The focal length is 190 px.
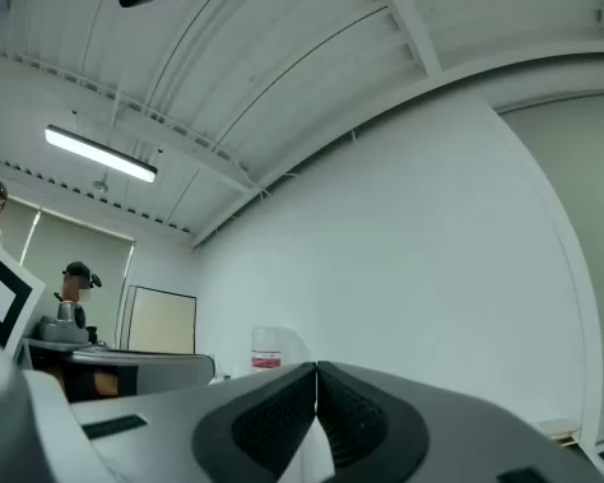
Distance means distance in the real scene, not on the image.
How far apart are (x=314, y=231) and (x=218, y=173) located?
1107 mm

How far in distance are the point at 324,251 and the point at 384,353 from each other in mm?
718

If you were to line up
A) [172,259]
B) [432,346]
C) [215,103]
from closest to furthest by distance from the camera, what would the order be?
[432,346]
[215,103]
[172,259]

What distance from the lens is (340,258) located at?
3.766 ft

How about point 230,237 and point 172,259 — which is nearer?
point 230,237

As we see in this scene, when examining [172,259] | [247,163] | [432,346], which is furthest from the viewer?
[172,259]

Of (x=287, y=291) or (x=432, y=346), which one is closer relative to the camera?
(x=432, y=346)

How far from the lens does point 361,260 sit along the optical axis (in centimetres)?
104.4

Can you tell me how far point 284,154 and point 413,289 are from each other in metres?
1.61

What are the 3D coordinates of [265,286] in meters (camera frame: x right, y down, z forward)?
(-0.308, 0.371, 1.568)

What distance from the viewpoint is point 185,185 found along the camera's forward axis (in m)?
2.09

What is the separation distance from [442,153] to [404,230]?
51.7 cm

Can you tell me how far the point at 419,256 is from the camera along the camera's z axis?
81.8cm

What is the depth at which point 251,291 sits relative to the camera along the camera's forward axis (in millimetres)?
1691

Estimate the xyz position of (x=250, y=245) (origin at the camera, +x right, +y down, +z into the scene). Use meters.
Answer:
(-0.536, 0.035, 1.968)

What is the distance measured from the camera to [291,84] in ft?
4.07

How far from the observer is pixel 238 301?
1783 mm

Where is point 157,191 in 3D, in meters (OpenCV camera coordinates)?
(-1.826, -0.663, 2.128)

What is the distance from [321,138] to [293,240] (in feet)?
2.81

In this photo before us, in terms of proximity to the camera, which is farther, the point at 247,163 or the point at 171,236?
the point at 171,236

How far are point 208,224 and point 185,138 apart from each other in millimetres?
1506

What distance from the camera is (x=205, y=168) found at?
1.68 m

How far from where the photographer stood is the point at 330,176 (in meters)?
1.49
